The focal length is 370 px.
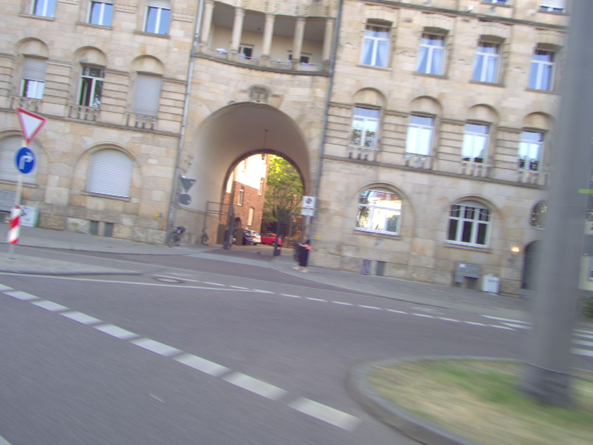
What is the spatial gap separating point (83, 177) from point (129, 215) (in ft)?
10.0

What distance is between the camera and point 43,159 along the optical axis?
60.9 feet

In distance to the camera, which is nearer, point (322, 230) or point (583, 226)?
point (583, 226)

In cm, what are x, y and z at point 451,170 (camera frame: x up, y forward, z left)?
(254, 1886, -791)

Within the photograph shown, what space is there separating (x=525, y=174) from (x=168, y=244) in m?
18.6

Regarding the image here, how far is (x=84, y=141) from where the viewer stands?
728 inches

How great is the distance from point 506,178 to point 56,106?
2318cm

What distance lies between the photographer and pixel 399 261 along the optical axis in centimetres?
1878

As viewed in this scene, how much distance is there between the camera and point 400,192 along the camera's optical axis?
18989 mm

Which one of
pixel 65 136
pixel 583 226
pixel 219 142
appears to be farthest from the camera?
pixel 219 142

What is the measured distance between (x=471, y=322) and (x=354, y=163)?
10.8m

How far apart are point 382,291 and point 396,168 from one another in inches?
319

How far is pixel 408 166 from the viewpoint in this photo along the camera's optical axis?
1894 cm

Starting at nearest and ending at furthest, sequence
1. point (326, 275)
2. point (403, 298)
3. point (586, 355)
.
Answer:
point (586, 355)
point (403, 298)
point (326, 275)

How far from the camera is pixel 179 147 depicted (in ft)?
61.6

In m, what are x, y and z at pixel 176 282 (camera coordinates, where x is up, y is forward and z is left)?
(-1.35, 8.60, 2.85)

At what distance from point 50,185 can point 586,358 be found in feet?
71.2

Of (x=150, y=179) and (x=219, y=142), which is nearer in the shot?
(x=150, y=179)

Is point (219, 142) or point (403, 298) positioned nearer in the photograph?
point (403, 298)

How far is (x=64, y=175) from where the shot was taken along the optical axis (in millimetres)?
18406

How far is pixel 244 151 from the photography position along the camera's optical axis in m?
30.0

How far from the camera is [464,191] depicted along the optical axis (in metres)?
18.9

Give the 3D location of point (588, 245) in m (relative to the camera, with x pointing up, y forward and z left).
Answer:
(-0.22, 3.67, -2.90)
